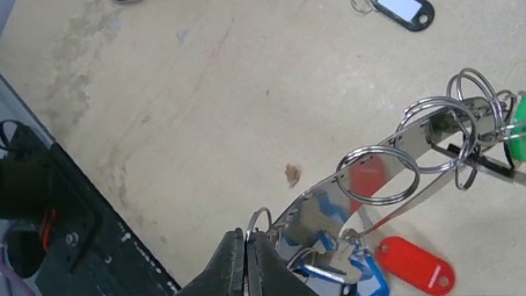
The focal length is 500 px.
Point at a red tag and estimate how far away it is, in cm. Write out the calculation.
Pixel: (426, 272)
Edges: (379, 246), (452, 286)
Span in the image = √((452 - 379)² + (286 - 246)²) = 83 px
Actual span ≈ 4.8 cm
Distance from the camera = focal length · actual span / span in the image = 500 · 4.8 / 83 = 28.9 cm
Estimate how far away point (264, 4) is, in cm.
41.9
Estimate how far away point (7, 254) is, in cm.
58.0
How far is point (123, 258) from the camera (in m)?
0.47
